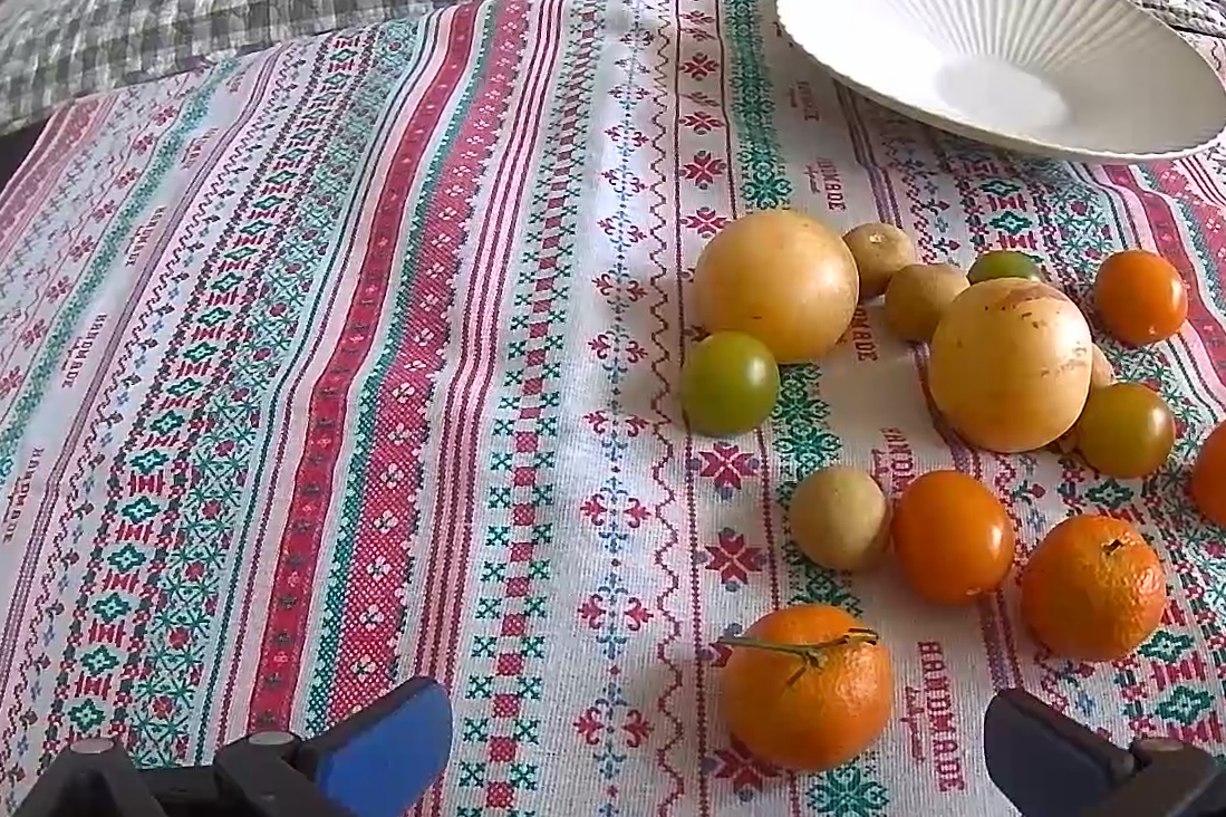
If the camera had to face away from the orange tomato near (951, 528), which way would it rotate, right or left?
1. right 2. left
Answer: 2
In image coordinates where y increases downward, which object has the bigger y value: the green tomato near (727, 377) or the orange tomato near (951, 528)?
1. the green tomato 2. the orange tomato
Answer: 2
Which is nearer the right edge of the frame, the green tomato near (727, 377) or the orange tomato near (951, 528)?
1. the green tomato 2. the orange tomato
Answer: 2
